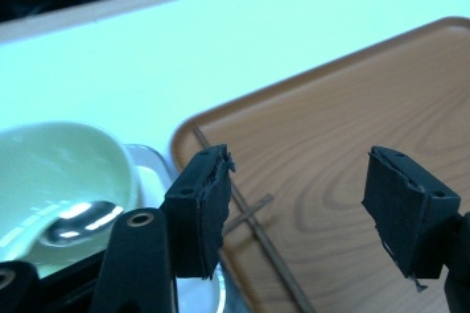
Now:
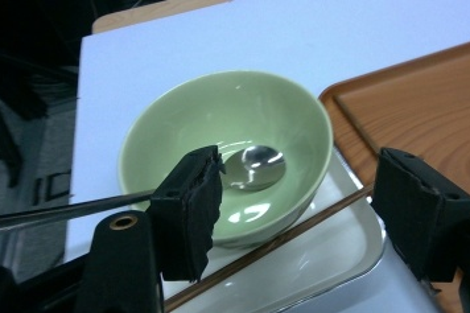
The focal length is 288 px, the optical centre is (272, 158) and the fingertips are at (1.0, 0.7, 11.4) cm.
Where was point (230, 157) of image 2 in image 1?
[49, 228]
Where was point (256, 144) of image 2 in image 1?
[87, 201]
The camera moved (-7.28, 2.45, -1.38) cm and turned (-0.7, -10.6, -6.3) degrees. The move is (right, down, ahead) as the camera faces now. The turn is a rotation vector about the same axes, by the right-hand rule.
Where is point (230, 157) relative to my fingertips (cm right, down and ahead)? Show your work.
Same point in image 1: (49, 228)
Lens distortion: small
Corrected for the turn = (49, 228) rotated by (0.7, 10.6, 6.3) degrees = (119, 197)
Disparity in x = 119 − 230 = -111 px
Pixels from centre = 119 − 272 = -153 px
Depth = (focal length × move right − pixels from centre × move ahead) ÷ disparity = (288 × (-7.28) − (-153) × (-1.38)) ÷ (-111) = (-2096.64 − 211.14) ÷ (-111) = -2307.78 ÷ (-111) = 20.8 cm
Right of the camera = (x − centre x) × depth ÷ focal length = (230 − 272) × 20.8 ÷ 288 = -3.0 cm
Down from the camera = (y − centre y) × depth ÷ focal length = (157 − 158) × 20.8 ÷ 288 = -0.1 cm
Offset = (right, down, depth) − fingertips = (-3.0, -0.1, 20.8) − (1.0, 0.7, 11.4) = (-4.0, -0.8, 9.4) cm
Between the fingers? no
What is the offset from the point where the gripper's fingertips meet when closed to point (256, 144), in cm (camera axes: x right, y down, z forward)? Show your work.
Same point in image 1: (87, 201)
Lens distortion: small
Corrected for the turn = (87, 201) rotated by (0.7, 10.6, 6.3) degrees = (152, 178)
Disparity in x = 152 − 256 = -104 px
Pixels from centre = 152 − 272 = -120 px
Depth = (focal length × move right − pixels from centre × move ahead) ÷ disparity = (288 × (-7.28) − (-120) × (-1.38)) ÷ (-104) = (-2096.64 − 165.6) ÷ (-104) = -2262.24 ÷ (-104) = 21.8 cm
Right of the camera = (x − centre x) × depth ÷ focal length = (256 − 272) × 21.8 ÷ 288 = -1.2 cm
Down from the camera = (y − centre y) × depth ÷ focal length = (144 − 158) × 21.8 ÷ 288 = -1.1 cm
Offset = (right, down, depth) − fingertips = (-1.2, -1.1, 21.8) − (1.0, 0.7, 11.4) = (-2.2, -1.8, 10.4) cm
Between the fingers? no
